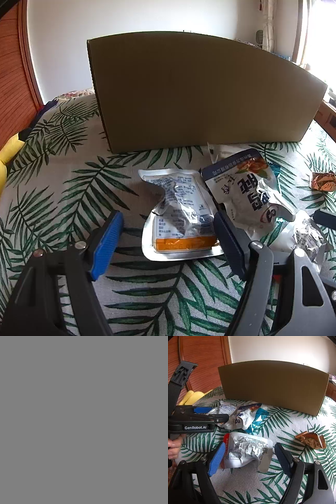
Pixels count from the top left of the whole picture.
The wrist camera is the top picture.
Q: The brown cardboard box located at (196,90) is how far from the camera in cm?
A: 12.5 cm
Q: Camera-to-spot at (114,295) range in cm?
A: 7.9 cm
Q: Distance of the spot at (145,90) from the lens in cm?
A: 11.9 cm
Q: Please give distance of the brown cardboard box located at (196,90) from the spot at (225,55). [cm]
A: 4.1 cm
Q: Is the spot at (225,55) more than 4 cm from where the picture was taken? Yes or no?
A: yes
Q: Compared to the spot at (233,235), how much farther from the lens is the spot at (121,207) in cm?
A: 4.6 cm
Q: Which object, the spot at (83,82) or the spot at (162,69), has more distance to the camera?
A: the spot at (83,82)
Q: Length of the straight line joining the spot at (145,90) and the spot at (233,235) in cm?
A: 12.3 cm
